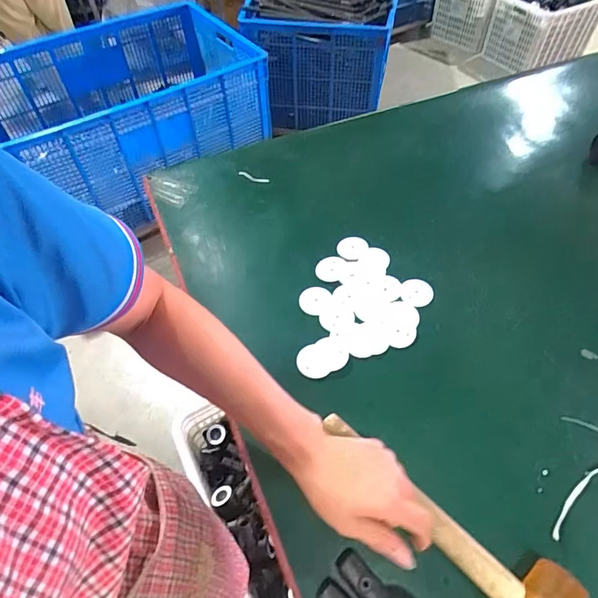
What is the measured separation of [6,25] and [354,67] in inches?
58.89

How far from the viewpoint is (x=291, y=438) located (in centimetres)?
38.1

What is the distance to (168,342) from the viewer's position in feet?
1.362

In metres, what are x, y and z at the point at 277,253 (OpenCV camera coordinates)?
(-0.034, -0.073, 0.686)

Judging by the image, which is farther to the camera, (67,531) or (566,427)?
(566,427)

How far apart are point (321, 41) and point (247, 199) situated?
150.3 centimetres

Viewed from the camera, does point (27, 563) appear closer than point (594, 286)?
Yes

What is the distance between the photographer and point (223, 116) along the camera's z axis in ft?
5.367

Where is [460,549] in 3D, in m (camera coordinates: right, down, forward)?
(0.152, 0.237, 0.411)

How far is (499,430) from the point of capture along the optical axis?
519 mm

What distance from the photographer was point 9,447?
211 millimetres

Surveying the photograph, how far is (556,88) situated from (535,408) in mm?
933

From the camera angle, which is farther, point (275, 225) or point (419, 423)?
point (275, 225)

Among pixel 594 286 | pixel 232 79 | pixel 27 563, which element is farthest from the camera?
pixel 232 79

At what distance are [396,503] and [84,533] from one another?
9.19 inches

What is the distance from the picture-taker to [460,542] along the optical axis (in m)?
0.413

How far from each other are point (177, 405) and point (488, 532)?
0.755 metres

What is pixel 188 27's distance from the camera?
1.589 m

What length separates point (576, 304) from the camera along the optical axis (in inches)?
24.48

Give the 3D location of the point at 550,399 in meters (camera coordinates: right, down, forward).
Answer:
(0.311, 0.124, 0.532)

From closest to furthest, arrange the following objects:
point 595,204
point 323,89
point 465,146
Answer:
point 595,204, point 465,146, point 323,89

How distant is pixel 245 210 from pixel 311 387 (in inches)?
14.09

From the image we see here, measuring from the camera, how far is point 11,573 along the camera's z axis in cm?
21.0
